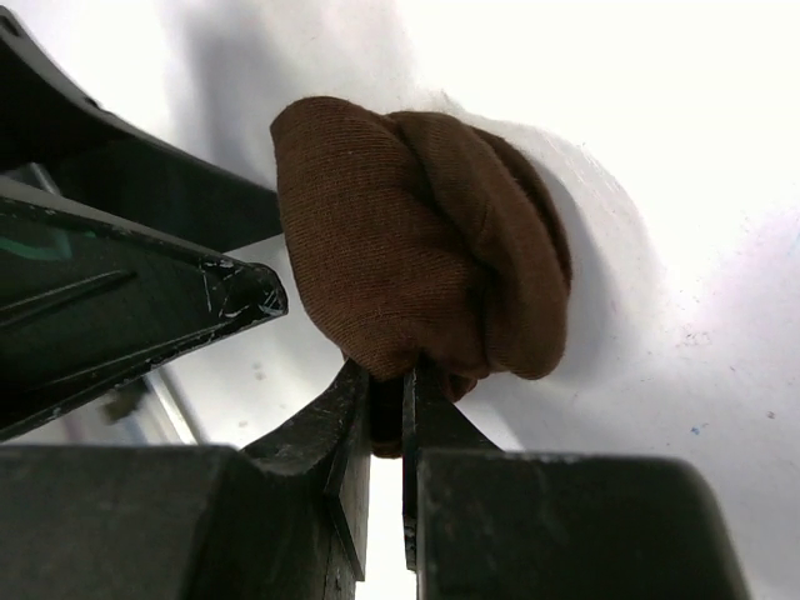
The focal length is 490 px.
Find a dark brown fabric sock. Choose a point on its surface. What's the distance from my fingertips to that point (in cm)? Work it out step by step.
Where the fingertips would meet: at (392, 358), depth ≈ 14.9 cm
Dark brown fabric sock: at (426, 240), depth ≈ 12.2 cm
Forward = object depth - fingertip depth = 12.2 - 14.9 = -2.7 cm
Right of the fingertips ≈ 0.9 cm
Down from the fingertips ≈ -3.3 cm
Straight-line distance = sqrt(forward^2 + right^2 + down^2) = sqrt((-2.7)^2 + 0.9^2 + (-3.3)^2) = 4.4 cm
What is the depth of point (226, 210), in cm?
18.5
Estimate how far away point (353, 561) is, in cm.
6.8
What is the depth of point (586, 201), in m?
0.126
